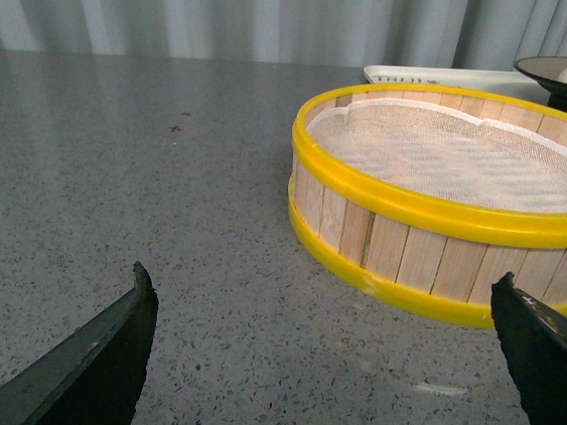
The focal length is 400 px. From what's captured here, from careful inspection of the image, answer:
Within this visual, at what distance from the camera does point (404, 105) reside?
0.360 metres

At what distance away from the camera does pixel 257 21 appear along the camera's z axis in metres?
0.681

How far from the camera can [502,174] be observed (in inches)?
11.70

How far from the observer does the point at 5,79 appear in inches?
22.17

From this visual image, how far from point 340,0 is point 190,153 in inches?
18.01

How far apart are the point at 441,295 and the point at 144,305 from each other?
15.8 cm

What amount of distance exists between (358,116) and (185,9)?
47.0 centimetres

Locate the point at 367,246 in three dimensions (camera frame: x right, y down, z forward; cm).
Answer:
(4.4, 1.8, 21.0)

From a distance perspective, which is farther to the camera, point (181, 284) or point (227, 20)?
point (227, 20)

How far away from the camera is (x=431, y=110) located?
0.361 metres

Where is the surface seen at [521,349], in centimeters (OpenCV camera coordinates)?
(5.3, 3.0, 8.8)

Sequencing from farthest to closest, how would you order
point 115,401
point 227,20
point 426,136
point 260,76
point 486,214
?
point 227,20 → point 260,76 → point 426,136 → point 486,214 → point 115,401

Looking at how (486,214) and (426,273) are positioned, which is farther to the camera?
(426,273)

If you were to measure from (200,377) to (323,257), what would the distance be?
0.322ft

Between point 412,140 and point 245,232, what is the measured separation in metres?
0.172

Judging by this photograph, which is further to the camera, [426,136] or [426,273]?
[426,136]

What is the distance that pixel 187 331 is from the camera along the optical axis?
0.646 feet

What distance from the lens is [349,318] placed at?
0.688 feet

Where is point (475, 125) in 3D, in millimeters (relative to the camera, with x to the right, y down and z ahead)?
(170, -77, 353)

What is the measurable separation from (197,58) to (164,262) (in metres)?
0.569

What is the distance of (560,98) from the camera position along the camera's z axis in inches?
16.48

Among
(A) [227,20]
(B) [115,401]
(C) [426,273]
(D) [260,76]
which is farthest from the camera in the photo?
(A) [227,20]

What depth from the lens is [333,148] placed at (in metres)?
0.310
